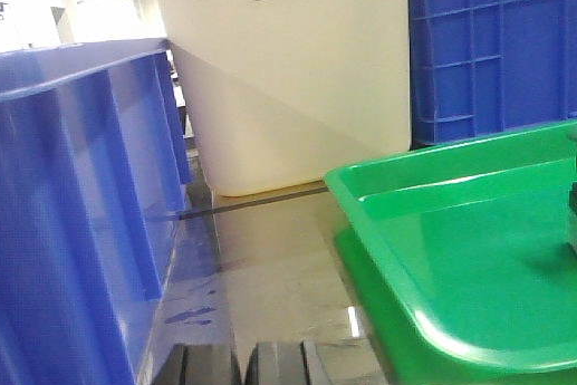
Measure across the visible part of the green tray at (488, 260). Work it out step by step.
Actual size ≈ 12.8 cm
Opposite edges: (355, 285), (567, 246)
Size in pixels = √((567 − 355)² + (285 − 246)²) = 216 px
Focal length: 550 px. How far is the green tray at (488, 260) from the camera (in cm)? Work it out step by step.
Depth = focal length × actual size / size in pixels = 550 × 12.8 / 216 = 32.6 cm
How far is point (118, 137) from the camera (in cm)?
31.2
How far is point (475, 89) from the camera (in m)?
0.56
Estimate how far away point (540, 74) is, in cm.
55.5
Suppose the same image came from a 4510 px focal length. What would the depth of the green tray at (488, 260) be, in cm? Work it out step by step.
Depth = focal length × actual size / size in pixels = 4510 × 12.8 / 216 = 267.3 cm
